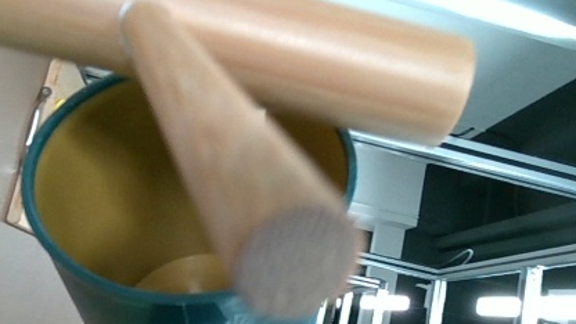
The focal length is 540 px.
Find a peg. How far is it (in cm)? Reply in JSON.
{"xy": [233, 184], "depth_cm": 7.1}
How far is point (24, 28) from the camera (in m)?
0.10
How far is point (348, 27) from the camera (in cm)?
9.9
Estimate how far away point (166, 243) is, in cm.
17.4
